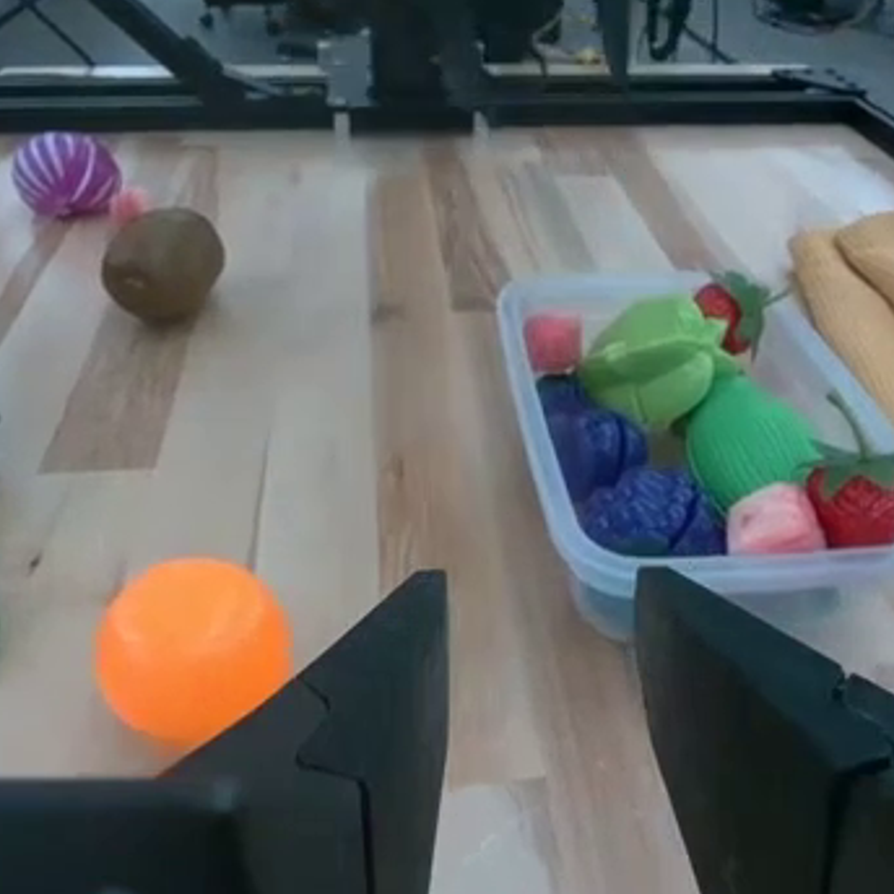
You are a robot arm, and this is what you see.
Operator: If a strip of tape covers one side edge of the picture far enough to hide the orange ball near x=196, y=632 but not the fruit near x=861, y=484, which edge is it on: right or left?
Robot: left
Operator: To stack the orange ball on top of the fruit near x=861, y=484, which way across the picture must the orange ball be moved, right or left?
Robot: right
